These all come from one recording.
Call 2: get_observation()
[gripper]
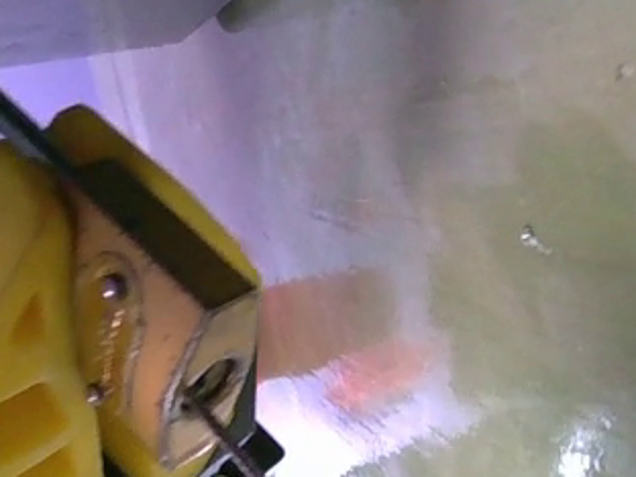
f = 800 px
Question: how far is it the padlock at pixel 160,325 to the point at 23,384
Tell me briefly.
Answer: It's about 2.0 cm.

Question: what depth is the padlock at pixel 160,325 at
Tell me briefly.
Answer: About 8.6 cm.

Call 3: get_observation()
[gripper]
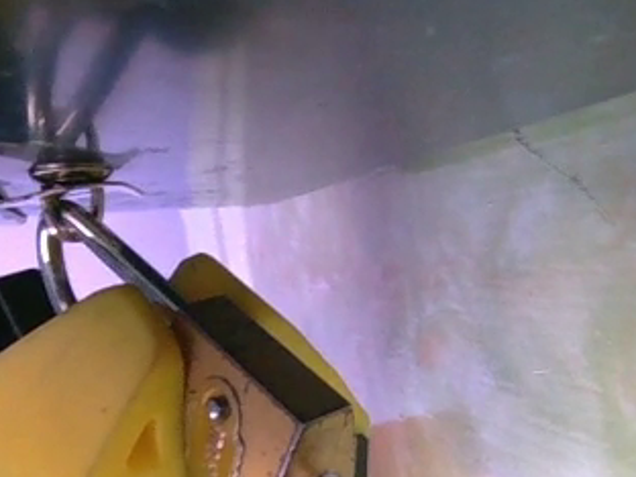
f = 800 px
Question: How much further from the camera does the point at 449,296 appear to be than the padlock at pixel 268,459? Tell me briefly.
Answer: My estimate is 10.3 cm.

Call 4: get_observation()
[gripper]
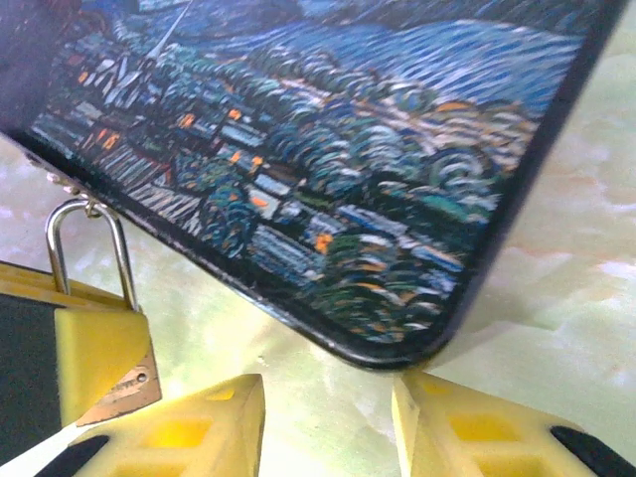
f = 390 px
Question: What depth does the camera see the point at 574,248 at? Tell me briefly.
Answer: Looks like 13.9 cm.

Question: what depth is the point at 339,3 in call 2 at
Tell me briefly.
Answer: 13.6 cm or so.

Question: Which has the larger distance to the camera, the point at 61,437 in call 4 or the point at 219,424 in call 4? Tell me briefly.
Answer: Probably the point at 61,437 in call 4.

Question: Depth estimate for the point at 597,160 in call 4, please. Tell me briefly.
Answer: About 14.8 cm from the camera.

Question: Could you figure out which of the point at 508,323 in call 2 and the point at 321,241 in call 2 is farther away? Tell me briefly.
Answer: The more distant is the point at 321,241 in call 2.

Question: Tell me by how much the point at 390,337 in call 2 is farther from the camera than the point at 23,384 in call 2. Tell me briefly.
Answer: 5.9 cm behind.

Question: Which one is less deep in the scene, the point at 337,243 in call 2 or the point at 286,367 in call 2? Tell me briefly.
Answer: The point at 337,243 in call 2 is closer to the camera.

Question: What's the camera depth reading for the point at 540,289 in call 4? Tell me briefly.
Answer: It's roughly 13.8 cm from the lens.

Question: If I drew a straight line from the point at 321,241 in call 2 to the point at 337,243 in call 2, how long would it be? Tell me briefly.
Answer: Roughly 1.1 cm in a straight line.

